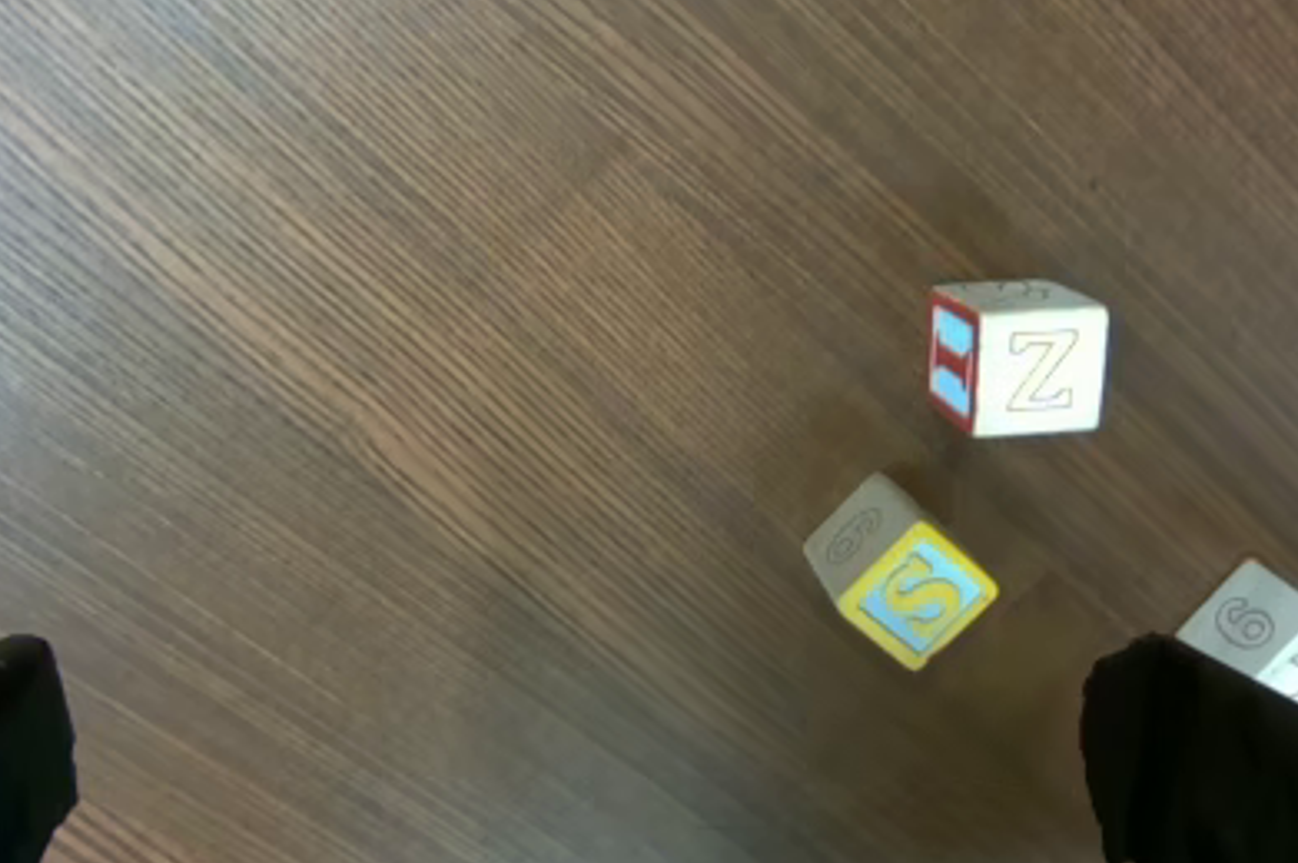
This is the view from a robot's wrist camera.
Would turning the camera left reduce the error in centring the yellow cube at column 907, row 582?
no
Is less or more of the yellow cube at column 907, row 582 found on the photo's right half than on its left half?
more
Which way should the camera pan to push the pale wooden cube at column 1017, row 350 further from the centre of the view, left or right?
left
